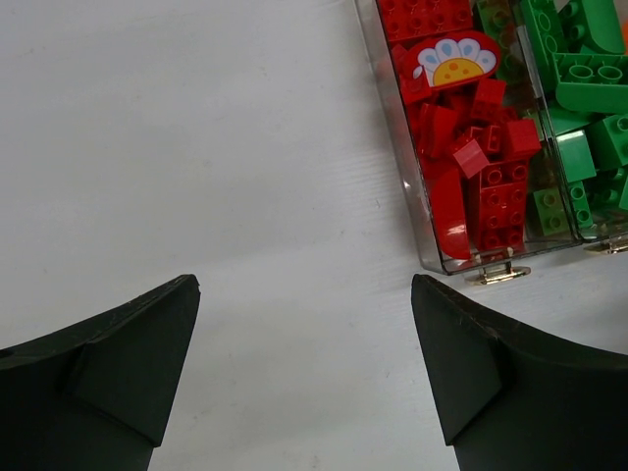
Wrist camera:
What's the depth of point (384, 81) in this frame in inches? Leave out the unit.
10.9
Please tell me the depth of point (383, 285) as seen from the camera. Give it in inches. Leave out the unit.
11.2
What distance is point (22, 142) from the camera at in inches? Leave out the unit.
11.9
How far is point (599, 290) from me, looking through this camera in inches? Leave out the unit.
10.9
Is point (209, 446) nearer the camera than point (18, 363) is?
Nope.
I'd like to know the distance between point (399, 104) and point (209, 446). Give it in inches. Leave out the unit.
11.0
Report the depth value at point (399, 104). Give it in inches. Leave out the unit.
9.4
